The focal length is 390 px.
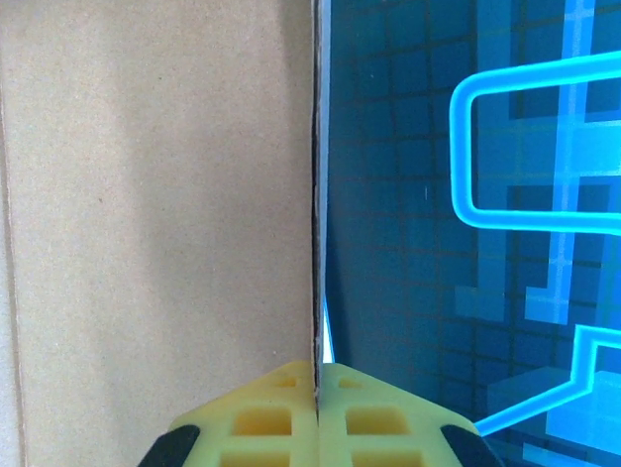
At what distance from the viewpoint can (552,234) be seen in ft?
1.058

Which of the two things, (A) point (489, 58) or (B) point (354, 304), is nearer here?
(A) point (489, 58)

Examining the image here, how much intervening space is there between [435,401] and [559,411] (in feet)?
0.405

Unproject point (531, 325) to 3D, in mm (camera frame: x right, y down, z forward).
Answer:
(206, 86, 357)

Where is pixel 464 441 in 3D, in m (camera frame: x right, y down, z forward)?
(0.023, 0.032, 0.058)

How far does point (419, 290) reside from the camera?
1.330 feet

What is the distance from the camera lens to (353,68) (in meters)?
0.362

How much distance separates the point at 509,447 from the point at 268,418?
1.478 ft

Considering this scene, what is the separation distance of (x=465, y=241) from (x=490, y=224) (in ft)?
0.090

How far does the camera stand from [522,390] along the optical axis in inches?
15.06

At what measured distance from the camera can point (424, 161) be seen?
0.357 metres

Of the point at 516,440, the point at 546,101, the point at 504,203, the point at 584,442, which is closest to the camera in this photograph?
the point at 546,101

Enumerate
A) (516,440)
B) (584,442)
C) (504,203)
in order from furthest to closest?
(516,440), (584,442), (504,203)

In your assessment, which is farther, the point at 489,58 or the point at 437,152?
the point at 437,152

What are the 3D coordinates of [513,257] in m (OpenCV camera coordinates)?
(0.182, 0.021, 0.345)

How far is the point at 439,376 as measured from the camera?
0.429 meters

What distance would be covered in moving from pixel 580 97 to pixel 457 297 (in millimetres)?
201

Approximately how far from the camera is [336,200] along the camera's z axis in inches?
16.51

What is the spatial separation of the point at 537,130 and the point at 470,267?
13.3cm

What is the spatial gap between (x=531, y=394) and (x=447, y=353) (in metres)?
0.086

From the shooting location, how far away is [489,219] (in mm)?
345

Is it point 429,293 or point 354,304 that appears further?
point 354,304

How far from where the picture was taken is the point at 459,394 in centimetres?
42.3
